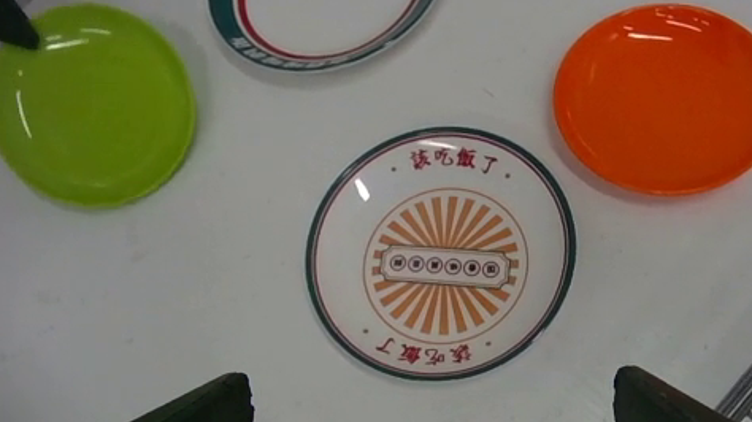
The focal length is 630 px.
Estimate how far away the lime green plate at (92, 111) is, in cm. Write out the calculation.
Physical size: about 15.3 cm
Opposite edges: (16, 171), (168, 42)
Size in the image = sqrt((168 - 16)^2 + (171 - 42)^2) = 199 px
Depth = focal length * physical size / size in the image = 630 * 15.3 / 199 = 48.4 cm
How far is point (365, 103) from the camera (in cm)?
47.2
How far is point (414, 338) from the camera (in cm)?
40.9
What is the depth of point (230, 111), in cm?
48.7
